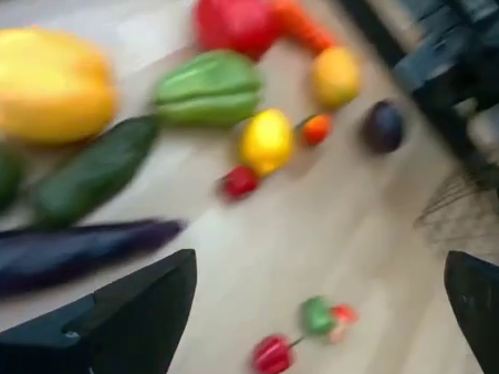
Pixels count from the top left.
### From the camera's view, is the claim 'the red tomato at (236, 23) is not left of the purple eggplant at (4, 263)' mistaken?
No.

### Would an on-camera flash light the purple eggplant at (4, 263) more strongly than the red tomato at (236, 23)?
Yes.

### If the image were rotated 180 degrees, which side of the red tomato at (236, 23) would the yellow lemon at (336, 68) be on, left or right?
Left.

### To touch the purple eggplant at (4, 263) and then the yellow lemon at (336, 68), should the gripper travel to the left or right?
Right.

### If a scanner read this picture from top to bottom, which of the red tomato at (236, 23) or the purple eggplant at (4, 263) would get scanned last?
The purple eggplant.

